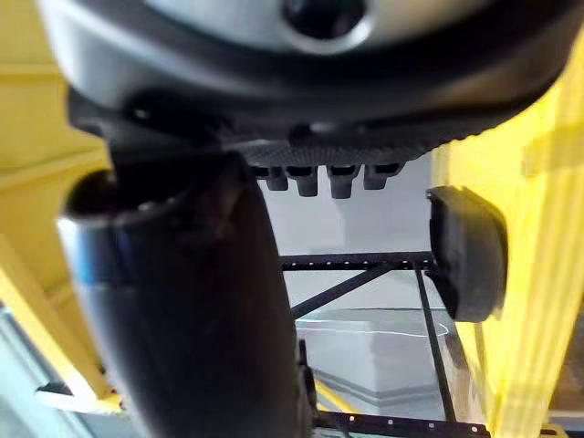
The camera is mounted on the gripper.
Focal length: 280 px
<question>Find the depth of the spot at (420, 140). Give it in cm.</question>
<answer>The spot at (420, 140) sits about 6.6 cm away.</answer>
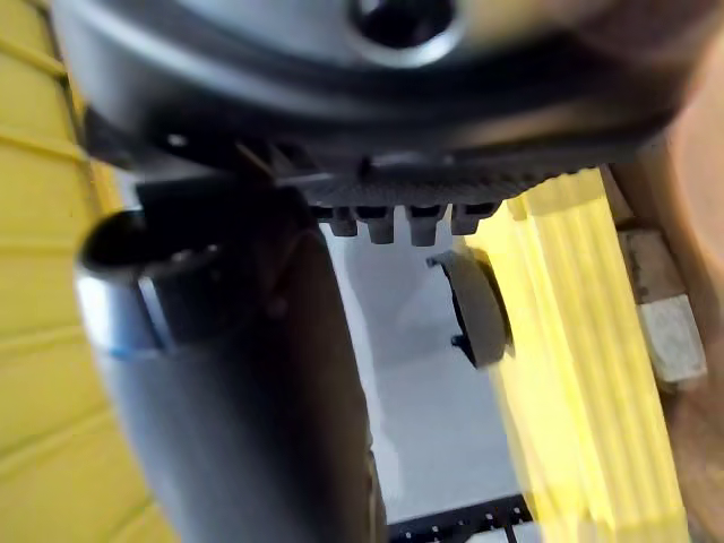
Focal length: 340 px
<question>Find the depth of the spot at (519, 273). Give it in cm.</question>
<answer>The spot at (519, 273) sits about 19.6 cm away.</answer>
